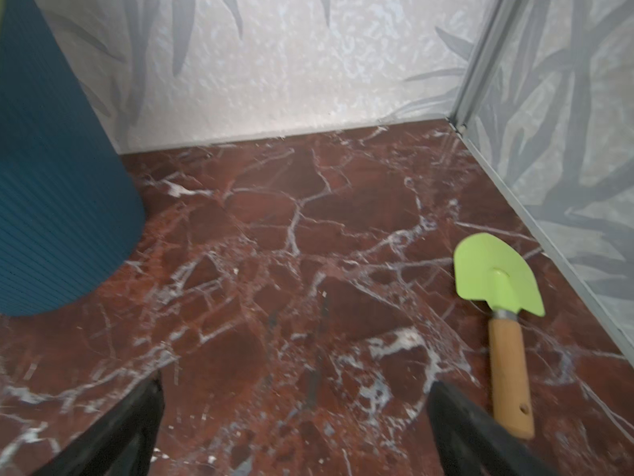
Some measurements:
(1) Please give the horizontal and the vertical move that line up the jaws with the wooden handle at column 513, row 411.
a. left: 6 in, up: 4 in
b. left: 6 in, down: 4 in
c. right: 6 in, down: 4 in
d. right: 6 in, up: 4 in
Solution: c. right: 6 in, down: 4 in
(2) How far must I push the gripper forward so the fingertips line up with the wooden handle at column 513, row 411?
a. 2 in
b. 1 in
Solution: a. 2 in
(3) Depth reading at the green trowel at column 494, row 276?
a. 10 in
b. 21 in
Solution: a. 10 in
(4) What direction, left or right, puts the gripper in line with the green trowel at column 494, row 276?
a. right
b. left
Solution: a. right
